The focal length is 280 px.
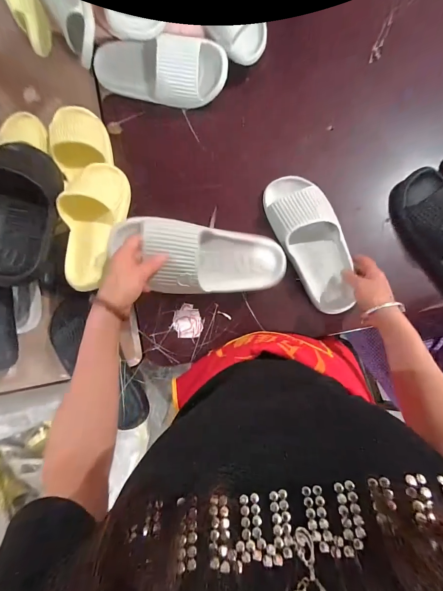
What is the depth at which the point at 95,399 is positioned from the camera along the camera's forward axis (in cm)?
33.6

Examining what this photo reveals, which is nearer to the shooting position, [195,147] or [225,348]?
[225,348]

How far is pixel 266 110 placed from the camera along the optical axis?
21.95 inches

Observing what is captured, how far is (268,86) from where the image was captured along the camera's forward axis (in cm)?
54.7

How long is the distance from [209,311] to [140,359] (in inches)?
6.50

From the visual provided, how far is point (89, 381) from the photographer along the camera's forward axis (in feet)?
1.098

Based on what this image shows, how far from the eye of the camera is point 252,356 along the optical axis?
1.199ft

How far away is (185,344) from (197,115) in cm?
46.4

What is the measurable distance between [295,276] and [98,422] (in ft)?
1.317

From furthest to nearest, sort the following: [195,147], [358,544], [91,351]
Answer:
1. [195,147]
2. [91,351]
3. [358,544]

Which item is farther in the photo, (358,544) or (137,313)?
(137,313)

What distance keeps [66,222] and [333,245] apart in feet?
1.542

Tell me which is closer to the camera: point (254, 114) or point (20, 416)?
point (254, 114)

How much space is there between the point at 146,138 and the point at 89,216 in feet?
0.753

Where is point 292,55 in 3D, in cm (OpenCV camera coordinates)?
(13.8, -46.5, 53.9)

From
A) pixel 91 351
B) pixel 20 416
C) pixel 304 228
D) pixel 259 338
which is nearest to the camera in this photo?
pixel 91 351

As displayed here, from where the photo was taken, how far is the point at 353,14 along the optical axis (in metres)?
0.566

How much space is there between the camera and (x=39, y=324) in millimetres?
551

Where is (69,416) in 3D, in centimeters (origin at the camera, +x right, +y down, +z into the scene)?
(-16.9, 13.4, 30.9)

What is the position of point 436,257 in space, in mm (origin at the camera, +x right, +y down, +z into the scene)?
(385, -69, 498)

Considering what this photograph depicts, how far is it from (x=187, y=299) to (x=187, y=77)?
1.359 ft

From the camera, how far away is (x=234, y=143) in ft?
1.872

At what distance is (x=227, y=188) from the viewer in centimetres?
57.8
